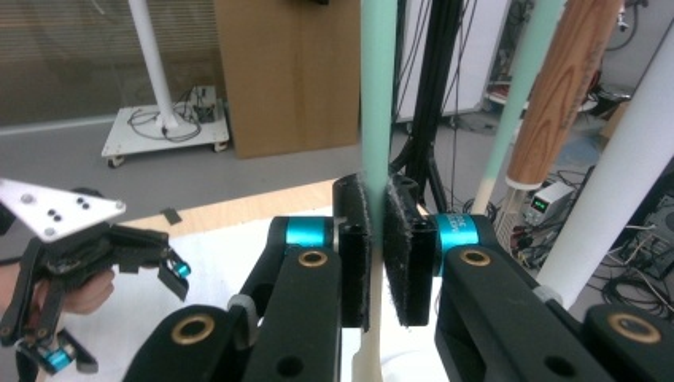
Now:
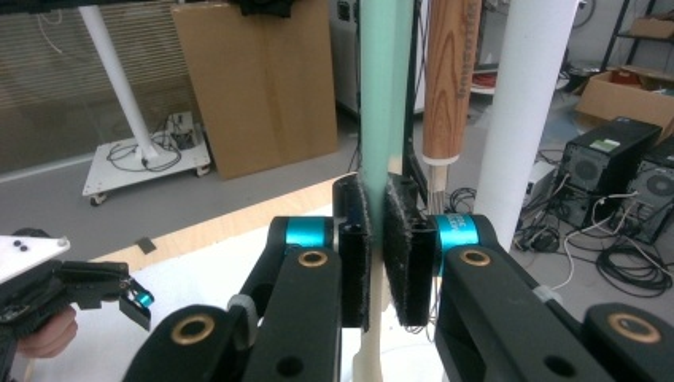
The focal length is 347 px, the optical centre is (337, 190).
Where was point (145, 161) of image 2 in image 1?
[165, 130]
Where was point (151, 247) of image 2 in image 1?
[177, 219]
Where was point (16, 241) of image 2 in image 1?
[79, 198]
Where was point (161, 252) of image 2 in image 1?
[186, 225]
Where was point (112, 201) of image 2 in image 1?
[129, 165]
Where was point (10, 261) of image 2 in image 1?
[73, 217]
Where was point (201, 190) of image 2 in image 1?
[216, 166]
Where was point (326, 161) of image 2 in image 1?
[344, 153]
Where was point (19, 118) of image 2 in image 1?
[47, 72]
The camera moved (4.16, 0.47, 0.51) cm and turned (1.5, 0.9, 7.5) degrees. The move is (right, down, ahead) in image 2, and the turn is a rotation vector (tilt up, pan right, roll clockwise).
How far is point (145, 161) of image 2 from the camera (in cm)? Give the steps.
In image 1: (165, 130)
Lens distortion: small
Without the rotation = (165, 130) rotated by (-1.5, -0.9, -7.5) degrees = (153, 162)
Parallax in x = 153 − 145 = 8 px, too small to triangulate
Depth ≈ 201.8 cm
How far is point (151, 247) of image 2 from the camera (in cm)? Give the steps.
In image 1: (177, 219)
Lens distortion: small
Without the rotation = (177, 219) rotated by (-1.5, -0.9, -7.5) degrees = (176, 250)
Parallax in x = 176 − 151 = 25 px
Pixels from centre = 176 − 337 = -161 px
Depth = (focal length × move right − pixels from centre × move ahead) ÷ parallax = (347 × 4.16 − (-161) × 0.51) ÷ 25 = (1443.52 − (-82.11)) ÷ 25 = 1525.63 ÷ 25 = 61.0 cm
